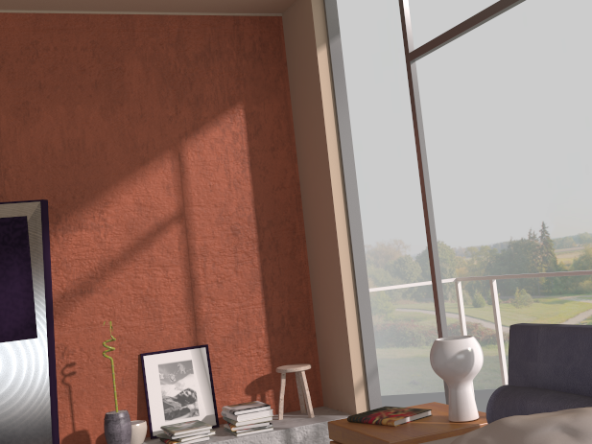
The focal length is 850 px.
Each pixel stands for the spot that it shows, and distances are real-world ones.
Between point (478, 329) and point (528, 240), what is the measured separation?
2645mm

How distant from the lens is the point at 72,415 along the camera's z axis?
18.2 feet

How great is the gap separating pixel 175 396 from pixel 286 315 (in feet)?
3.17

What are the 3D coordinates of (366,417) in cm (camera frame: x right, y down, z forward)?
(31, 85, 373)

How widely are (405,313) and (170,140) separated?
1739 cm

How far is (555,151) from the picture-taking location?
70.3ft

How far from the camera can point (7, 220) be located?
16.8 feet

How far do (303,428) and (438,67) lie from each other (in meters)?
18.2

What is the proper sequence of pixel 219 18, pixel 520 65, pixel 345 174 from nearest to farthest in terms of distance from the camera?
pixel 345 174
pixel 219 18
pixel 520 65

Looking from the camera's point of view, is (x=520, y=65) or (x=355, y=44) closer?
(x=520, y=65)

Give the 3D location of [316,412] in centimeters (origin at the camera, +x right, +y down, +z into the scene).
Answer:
(14, 131, 589)

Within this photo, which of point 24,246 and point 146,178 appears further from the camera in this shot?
point 146,178

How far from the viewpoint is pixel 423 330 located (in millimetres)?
22459

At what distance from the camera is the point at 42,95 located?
565cm

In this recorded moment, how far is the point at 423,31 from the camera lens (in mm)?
22598

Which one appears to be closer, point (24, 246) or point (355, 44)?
point (24, 246)

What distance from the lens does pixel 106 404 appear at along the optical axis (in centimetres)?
562

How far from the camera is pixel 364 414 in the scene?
380 centimetres

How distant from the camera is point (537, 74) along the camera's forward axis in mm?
21602

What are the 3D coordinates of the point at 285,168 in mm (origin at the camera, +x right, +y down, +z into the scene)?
(-76, -392, 6194)

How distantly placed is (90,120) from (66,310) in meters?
1.27

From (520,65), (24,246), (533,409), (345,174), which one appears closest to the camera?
(533,409)

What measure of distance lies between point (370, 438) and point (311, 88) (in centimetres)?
302
